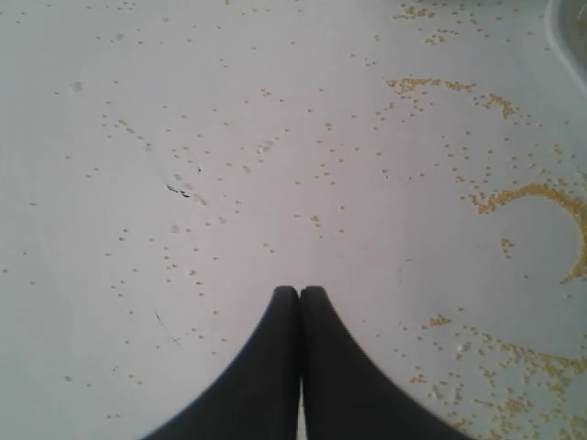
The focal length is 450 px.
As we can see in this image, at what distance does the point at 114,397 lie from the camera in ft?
0.805

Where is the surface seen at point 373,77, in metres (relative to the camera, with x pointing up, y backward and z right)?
(0.067, -0.247, 0.044)

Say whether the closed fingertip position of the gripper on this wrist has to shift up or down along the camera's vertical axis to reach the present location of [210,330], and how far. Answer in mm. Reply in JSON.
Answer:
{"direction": "down", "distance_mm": 38}

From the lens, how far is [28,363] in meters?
0.252

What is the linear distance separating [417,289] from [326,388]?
0.172m

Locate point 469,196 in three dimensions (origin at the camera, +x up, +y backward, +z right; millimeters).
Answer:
(2, -235, 91)

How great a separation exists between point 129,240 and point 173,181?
41 millimetres

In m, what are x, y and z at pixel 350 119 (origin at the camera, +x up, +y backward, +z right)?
(0.044, -0.246, 0.032)

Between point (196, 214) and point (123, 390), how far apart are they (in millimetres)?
102

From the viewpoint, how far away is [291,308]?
10.1 centimetres

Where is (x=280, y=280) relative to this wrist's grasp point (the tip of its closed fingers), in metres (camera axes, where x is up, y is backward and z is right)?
(-0.012, -0.121, -0.008)

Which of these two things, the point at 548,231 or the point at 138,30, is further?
the point at 138,30

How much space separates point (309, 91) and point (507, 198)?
0.118m

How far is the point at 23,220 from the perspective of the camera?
26.0cm

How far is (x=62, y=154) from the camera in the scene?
26.1cm

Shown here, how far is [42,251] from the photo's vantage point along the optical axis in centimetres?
25.7

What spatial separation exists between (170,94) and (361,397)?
0.735ft

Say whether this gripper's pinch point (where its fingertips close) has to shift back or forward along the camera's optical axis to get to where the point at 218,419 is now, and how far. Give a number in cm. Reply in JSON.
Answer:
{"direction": "back", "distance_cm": 5.6}

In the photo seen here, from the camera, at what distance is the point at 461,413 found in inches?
8.88

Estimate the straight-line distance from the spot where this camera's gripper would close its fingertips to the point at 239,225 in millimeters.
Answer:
131

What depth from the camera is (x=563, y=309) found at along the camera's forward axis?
8.85 inches

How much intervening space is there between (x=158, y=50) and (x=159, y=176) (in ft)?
0.240

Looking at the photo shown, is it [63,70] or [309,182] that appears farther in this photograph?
[63,70]

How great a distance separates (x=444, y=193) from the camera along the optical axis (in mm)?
236
